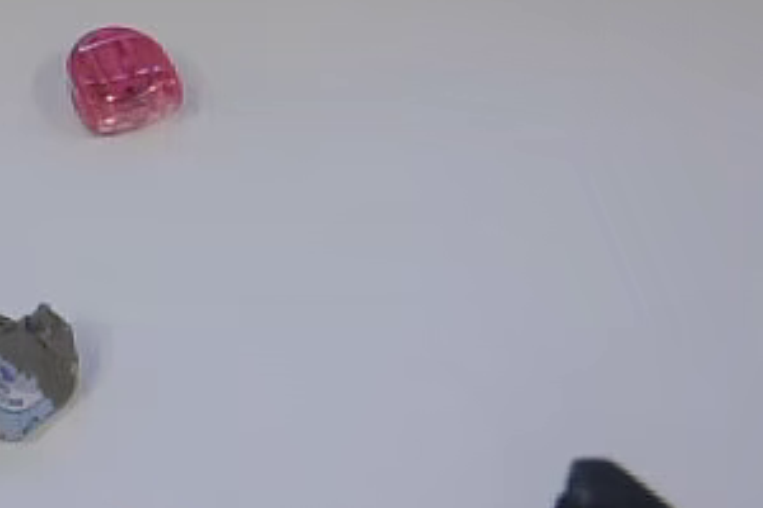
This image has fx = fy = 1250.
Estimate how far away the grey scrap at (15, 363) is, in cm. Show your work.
Physical span ≈ 3.7 cm
Edge pixels: (15, 318), (15, 440)
Span in the image = 440 - 318 = 122 px
Distance from the camera = focal length * physical span / span in the image = 1250 * 3.7 / 122 = 37.9 cm
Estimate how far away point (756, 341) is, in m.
0.39
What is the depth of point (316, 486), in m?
0.36
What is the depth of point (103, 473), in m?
0.37
